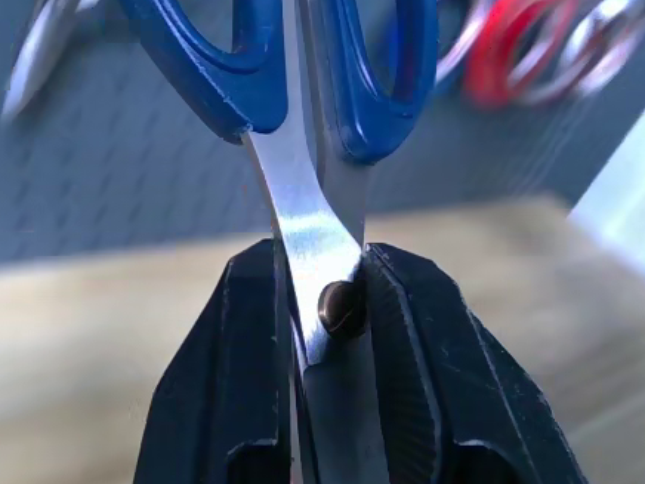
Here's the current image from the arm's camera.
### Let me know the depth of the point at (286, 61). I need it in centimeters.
About 10.7 cm

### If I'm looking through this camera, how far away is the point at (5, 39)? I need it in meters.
About 0.264 m

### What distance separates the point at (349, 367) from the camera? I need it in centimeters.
About 9.4 cm

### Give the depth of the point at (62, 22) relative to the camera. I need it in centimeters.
About 27.2 cm

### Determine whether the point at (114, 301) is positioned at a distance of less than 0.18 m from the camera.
No

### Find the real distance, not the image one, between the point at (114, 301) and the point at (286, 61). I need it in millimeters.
About 297 mm

